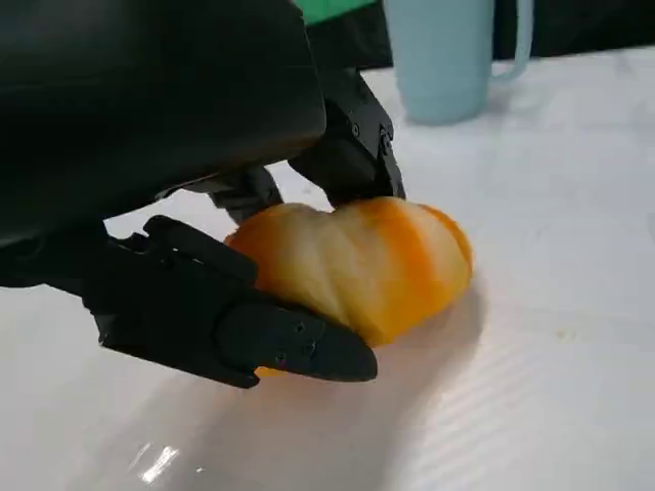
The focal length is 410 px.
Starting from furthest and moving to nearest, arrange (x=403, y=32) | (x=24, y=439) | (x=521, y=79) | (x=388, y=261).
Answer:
1. (x=521, y=79)
2. (x=403, y=32)
3. (x=24, y=439)
4. (x=388, y=261)

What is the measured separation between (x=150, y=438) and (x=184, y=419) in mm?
13

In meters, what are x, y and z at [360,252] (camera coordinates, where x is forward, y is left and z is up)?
(0.125, -0.009, -0.002)

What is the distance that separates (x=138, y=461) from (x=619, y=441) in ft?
0.50

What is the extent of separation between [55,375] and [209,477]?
0.337 ft

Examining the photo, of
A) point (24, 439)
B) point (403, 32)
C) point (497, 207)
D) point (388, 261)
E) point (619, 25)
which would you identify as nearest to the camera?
point (388, 261)

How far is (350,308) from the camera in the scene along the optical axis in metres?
0.12

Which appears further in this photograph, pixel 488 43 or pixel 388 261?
pixel 488 43

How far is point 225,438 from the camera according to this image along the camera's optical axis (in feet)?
0.46

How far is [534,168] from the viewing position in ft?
0.79

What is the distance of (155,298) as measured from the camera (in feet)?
0.26

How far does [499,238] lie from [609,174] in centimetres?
8.3

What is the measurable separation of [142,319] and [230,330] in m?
0.02

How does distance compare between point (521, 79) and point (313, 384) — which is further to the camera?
point (521, 79)

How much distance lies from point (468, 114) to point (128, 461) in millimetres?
303

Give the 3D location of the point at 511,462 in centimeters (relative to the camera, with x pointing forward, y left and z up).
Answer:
(11.3, -5.1, -6.2)

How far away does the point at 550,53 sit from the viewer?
50.3 cm

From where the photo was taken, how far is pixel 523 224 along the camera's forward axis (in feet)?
0.66

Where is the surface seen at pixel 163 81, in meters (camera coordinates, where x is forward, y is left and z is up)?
(0.064, 0.027, 0.027)

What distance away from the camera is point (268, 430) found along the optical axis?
5.49 inches

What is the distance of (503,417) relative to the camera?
12.5cm

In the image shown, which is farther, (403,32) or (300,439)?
(403,32)

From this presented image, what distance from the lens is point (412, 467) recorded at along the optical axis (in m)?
0.12
